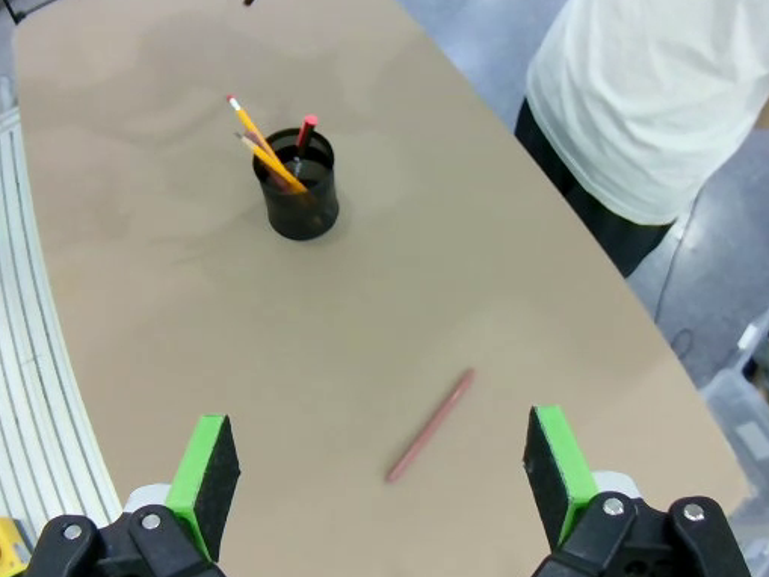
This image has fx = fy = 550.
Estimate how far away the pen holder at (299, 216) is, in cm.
60.6
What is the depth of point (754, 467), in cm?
131.3
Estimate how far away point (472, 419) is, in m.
0.528
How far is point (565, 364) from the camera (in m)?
0.551
